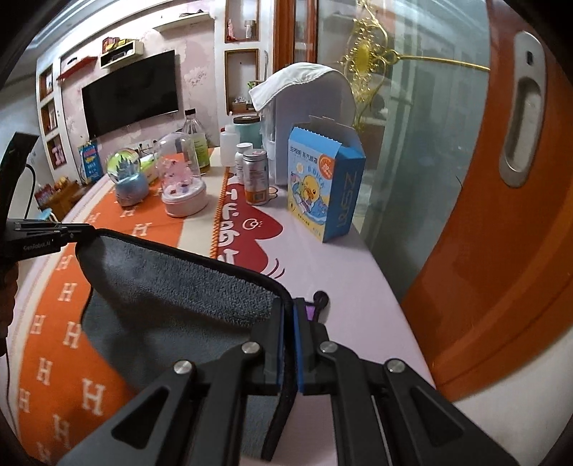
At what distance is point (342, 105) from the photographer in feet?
1.221

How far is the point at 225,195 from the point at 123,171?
298mm

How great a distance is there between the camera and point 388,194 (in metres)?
0.554

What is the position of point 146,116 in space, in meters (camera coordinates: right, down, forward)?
(-1.338, -1.234, 1.483)

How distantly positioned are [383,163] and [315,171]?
32.2 cm

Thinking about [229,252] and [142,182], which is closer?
[229,252]

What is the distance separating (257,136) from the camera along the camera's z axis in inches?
24.76

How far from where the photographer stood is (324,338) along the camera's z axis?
0.274 feet

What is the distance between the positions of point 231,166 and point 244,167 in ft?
0.815

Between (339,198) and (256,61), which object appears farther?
(256,61)

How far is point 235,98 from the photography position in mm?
1627

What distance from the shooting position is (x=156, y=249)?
17.1cm

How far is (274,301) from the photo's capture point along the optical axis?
120 mm

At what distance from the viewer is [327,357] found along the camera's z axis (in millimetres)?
70

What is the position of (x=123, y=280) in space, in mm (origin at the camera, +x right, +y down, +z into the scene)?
(-161, 34, 169)

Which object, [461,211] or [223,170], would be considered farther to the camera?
[223,170]

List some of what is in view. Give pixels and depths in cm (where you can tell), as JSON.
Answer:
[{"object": "duck box", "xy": [324, 186], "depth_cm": 32.0}, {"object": "table cover", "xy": [344, 265], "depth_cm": 34.2}, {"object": "orange door", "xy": [501, 215]}, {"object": "can", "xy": [256, 176], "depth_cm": 42.3}]

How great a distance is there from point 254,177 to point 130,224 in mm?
314
